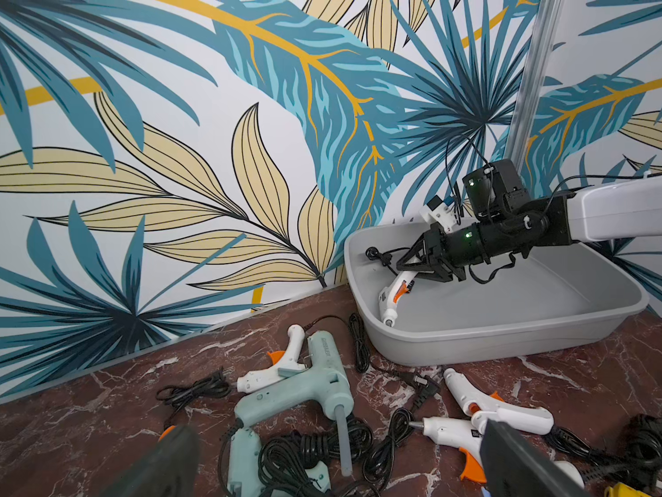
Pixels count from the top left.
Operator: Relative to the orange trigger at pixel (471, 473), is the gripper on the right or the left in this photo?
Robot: left
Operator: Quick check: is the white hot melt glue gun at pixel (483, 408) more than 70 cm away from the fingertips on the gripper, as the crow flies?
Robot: no
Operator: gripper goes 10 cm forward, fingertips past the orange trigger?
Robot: no
